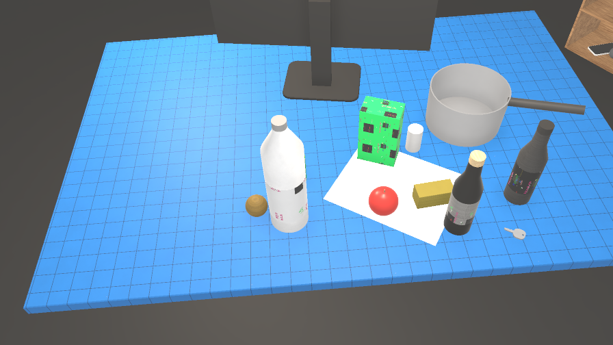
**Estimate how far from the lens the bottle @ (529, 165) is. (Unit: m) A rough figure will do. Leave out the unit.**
1.1

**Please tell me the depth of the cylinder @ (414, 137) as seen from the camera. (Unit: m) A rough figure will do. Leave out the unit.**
1.3

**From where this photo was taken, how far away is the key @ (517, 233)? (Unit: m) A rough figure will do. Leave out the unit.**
1.2

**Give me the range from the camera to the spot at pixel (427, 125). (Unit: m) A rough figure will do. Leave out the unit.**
1.4

